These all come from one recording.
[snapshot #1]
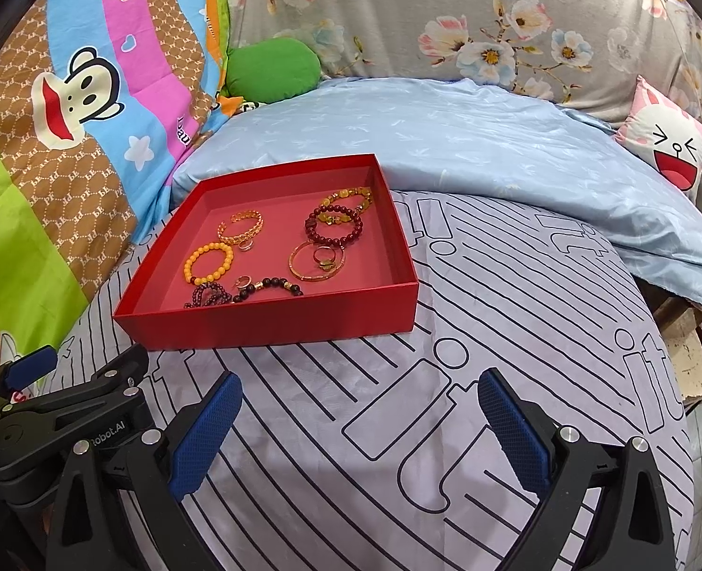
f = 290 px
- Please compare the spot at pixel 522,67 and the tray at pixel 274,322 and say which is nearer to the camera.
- The tray at pixel 274,322.
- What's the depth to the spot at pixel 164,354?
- 211 millimetres.
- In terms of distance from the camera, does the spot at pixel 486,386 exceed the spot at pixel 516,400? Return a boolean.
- True
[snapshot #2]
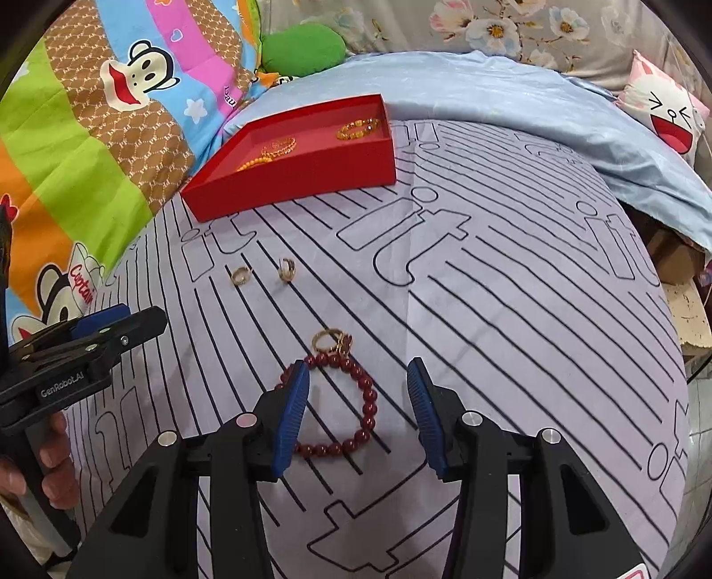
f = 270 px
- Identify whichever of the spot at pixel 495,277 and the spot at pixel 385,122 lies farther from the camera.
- The spot at pixel 385,122.
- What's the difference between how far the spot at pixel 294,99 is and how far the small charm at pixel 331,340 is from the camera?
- 299 millimetres.
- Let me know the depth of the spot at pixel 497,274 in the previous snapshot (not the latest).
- 243 millimetres.
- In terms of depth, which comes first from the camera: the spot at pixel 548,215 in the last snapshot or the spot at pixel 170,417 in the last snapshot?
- The spot at pixel 170,417 in the last snapshot.
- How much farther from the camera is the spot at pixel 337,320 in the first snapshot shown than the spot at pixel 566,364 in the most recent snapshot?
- 66 millimetres.
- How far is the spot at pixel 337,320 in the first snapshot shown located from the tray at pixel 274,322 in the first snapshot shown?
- 43 millimetres.
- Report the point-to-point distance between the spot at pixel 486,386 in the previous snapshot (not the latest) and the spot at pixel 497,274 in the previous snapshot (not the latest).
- 174 millimetres.
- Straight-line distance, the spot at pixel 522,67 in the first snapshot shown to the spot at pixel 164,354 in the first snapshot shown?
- 1244 millimetres.
